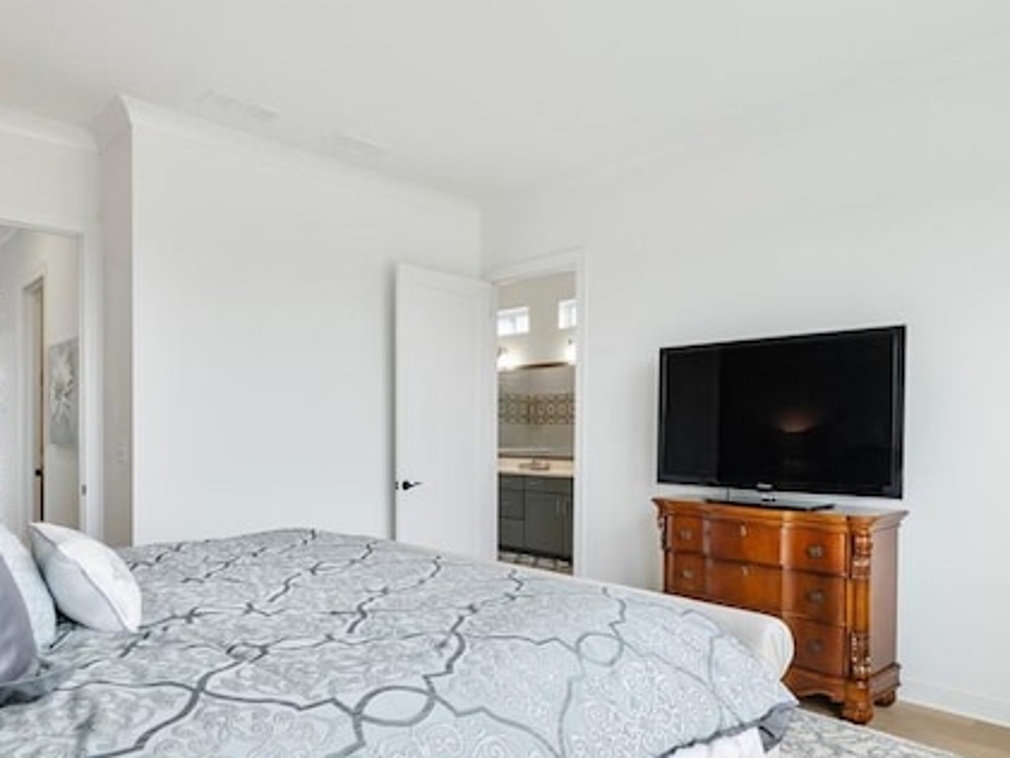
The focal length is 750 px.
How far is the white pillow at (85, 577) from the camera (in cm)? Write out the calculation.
Opposite edges: (29, 526), (137, 630)
Actual span ≈ 29.9 cm
Apparent span = √((137 − 29)² + (630 − 526)²) = 150 px
Depth = focal length × actual span / apparent span = 750 × 29.9 / 150 = 149.5 cm
